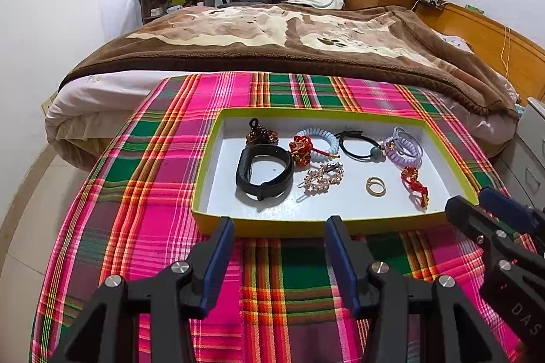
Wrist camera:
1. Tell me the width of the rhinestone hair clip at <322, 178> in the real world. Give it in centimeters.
2.5 centimeters
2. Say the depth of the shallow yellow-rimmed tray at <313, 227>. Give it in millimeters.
172 millimeters
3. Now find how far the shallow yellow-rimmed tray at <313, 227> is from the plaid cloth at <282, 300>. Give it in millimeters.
60 millimeters
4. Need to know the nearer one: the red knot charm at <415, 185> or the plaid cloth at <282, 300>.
The plaid cloth
